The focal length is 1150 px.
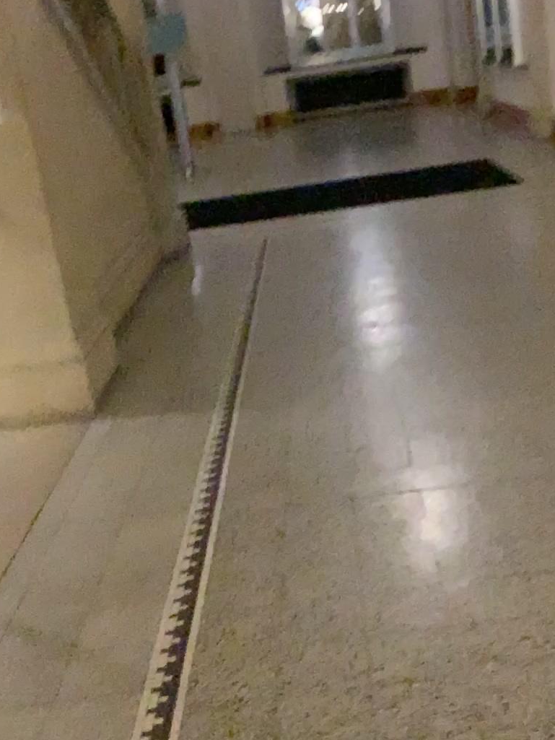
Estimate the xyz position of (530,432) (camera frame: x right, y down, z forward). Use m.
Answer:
(0.81, 0.20, 3.67)

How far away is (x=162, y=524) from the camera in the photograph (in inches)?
135

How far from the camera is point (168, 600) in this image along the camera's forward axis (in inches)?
116

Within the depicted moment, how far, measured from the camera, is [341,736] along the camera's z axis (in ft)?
7.50

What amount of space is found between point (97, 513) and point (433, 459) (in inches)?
41.5

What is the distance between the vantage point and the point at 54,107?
4897 mm

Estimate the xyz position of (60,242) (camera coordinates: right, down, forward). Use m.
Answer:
(-0.86, -0.50, 4.55)

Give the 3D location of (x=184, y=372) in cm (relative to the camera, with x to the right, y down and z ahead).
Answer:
(-39, 1, 490)

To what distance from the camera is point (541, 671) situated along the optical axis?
239cm

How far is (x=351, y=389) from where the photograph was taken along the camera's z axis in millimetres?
4355

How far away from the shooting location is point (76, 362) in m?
4.63

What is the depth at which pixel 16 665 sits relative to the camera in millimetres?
2744

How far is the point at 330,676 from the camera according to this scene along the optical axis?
2.50m
